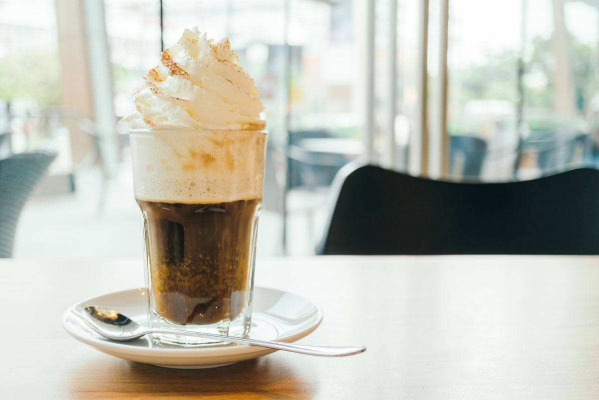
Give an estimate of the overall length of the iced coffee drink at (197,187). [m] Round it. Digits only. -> 0.18
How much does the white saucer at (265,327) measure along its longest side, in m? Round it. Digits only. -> 0.15
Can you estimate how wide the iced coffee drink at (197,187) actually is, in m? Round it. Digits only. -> 0.07
